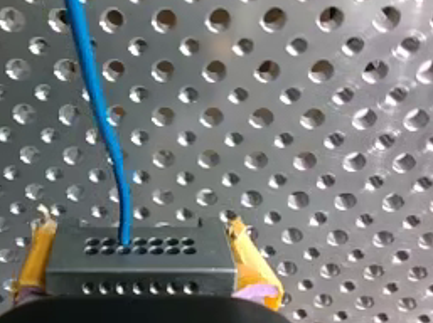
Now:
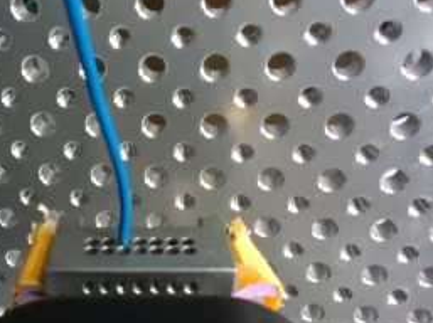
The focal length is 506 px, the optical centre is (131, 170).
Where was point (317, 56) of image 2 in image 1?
[250, 14]
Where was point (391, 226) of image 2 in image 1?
[314, 161]
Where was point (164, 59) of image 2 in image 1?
[124, 15]
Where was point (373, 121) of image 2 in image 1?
[296, 71]
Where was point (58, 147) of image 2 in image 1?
[33, 91]
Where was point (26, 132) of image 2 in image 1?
[5, 77]
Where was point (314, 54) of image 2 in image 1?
[248, 12]
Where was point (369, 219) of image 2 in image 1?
[295, 155]
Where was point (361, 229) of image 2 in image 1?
[289, 164]
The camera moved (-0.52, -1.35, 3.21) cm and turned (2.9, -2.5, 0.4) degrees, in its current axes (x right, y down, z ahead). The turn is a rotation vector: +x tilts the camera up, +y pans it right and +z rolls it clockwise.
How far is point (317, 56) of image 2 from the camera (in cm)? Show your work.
Same point in image 1: (250, 14)
Lens distortion: small
Without the rotation = (250, 14) rotated by (-2.9, 2.5, -0.4) degrees = (271, 39)
Parallax in x = 271 - 317 = -46 px
Pixels from centre = 271 - 131 = 140 px
Depth = (focal length * move right - pixels from centre * move ahead) / parallax = (506 * (-0.52) - 140 * 3.21) / (-46) = (-263.12 - 449.4) / (-46) = -712.52 / (-46) = 15.5 cm
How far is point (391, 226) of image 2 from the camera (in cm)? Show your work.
Same point in image 1: (314, 161)
Lens distortion: small
Without the rotation = (314, 161) rotated by (-2.9, 2.5, -0.4) degrees = (339, 185)
Parallax in x = 339 - 391 = -52 px
Pixels from centre = 339 - 131 = 208 px
Depth = (focal length * move right - pixels from centre * move ahead) / parallax = (506 * (-0.52) - 208 * 3.21) / (-52) = (-263.12 - 667.68) / (-52) = -930.8 / (-52) = 17.9 cm
